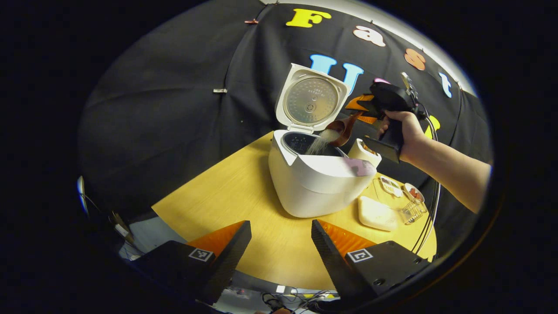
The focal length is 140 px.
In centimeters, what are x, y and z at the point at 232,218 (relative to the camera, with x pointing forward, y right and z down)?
(29.5, -11.4, 16.0)

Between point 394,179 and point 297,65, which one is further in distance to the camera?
point 394,179

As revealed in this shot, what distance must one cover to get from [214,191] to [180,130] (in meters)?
0.538

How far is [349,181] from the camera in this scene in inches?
10.09

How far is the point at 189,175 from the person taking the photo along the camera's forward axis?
2.588ft

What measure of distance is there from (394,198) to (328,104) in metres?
0.617

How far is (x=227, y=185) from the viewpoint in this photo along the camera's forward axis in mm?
387

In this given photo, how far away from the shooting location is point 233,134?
902mm

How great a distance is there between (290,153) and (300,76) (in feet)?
0.896

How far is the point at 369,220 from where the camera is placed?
34.3cm

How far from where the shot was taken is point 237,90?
0.772 metres

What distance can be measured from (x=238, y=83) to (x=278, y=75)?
26.4cm

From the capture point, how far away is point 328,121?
0.499 metres

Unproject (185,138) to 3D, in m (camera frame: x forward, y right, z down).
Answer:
(0.668, -0.550, -0.143)

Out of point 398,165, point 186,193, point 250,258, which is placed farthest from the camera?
point 398,165

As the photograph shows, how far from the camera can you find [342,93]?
0.411m

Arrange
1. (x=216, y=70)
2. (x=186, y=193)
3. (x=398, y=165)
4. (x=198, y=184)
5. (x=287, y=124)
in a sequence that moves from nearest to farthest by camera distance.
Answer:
(x=186, y=193)
(x=198, y=184)
(x=287, y=124)
(x=216, y=70)
(x=398, y=165)

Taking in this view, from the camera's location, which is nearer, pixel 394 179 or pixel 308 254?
pixel 308 254

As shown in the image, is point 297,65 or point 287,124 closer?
point 297,65

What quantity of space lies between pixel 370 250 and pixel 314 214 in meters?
0.270

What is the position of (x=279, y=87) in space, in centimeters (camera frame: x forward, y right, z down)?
(73.7, -0.3, -49.4)

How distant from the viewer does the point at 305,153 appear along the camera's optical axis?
53.0 cm

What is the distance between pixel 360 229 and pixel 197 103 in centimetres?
100.0
